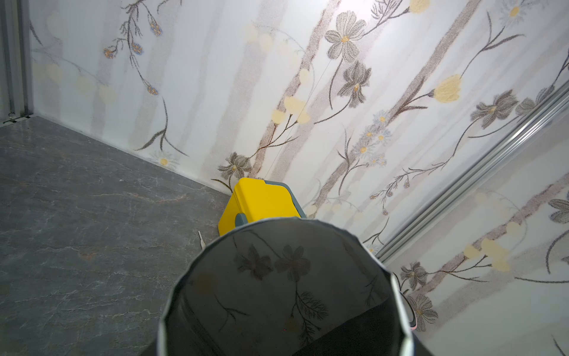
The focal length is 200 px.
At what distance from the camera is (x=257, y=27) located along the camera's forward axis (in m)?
0.45

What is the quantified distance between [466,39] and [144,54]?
0.78 m

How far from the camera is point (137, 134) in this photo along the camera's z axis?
1.731 ft

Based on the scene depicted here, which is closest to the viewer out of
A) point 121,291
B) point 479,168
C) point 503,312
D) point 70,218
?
point 121,291

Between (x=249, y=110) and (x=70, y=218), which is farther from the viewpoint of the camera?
(x=249, y=110)

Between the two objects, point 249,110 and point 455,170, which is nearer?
point 249,110

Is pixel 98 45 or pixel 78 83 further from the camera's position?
pixel 78 83

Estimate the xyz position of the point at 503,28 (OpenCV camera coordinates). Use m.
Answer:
(0.530, -0.342, 0.489)

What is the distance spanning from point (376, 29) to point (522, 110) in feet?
1.71

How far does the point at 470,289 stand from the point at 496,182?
321 millimetres

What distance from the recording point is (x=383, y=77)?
0.53 meters

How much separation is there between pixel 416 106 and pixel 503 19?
0.25 metres

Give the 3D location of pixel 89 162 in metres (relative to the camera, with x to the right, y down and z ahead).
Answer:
(-0.443, -0.028, 0.437)

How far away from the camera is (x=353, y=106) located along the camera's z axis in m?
0.56

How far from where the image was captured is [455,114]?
0.59m

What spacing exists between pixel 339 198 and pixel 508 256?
0.47 m

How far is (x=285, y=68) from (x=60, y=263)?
0.54 m

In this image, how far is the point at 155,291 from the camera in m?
0.34

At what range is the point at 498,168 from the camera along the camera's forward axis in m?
0.63

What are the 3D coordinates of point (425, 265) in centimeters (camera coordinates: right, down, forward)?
(49.0, 30.1, 71.4)

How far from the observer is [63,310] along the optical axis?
0.27 metres

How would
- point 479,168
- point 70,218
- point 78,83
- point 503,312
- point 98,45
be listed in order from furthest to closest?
point 479,168 > point 503,312 > point 78,83 > point 98,45 > point 70,218

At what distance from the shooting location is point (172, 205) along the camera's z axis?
1.540 ft
